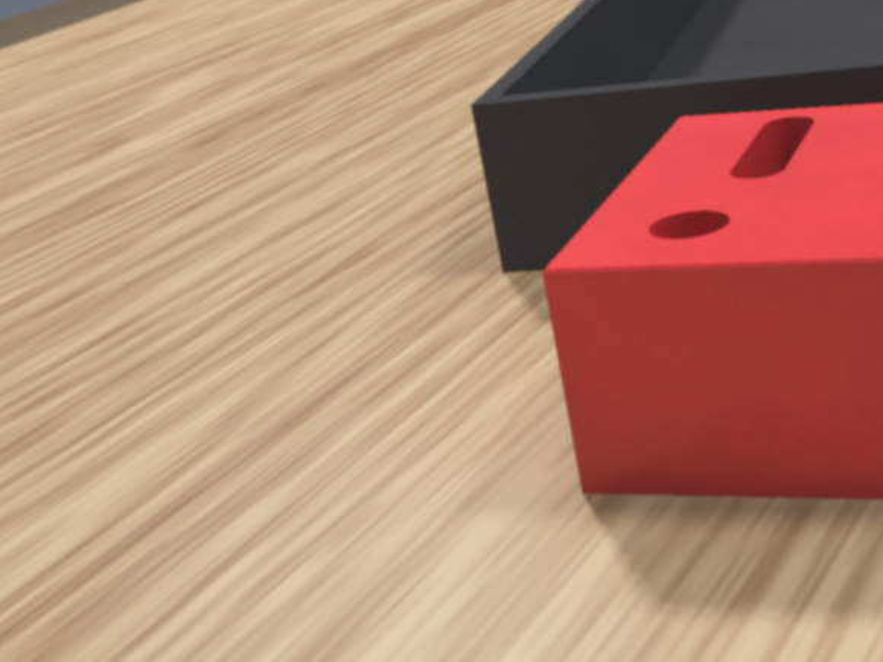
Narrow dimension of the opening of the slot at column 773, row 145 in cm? 1.0 centimetres
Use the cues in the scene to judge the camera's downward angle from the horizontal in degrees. 21°
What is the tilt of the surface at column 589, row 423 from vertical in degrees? 0°
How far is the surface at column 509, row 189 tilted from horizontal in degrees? 90°
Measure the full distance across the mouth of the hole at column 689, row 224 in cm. 1.3 centimetres
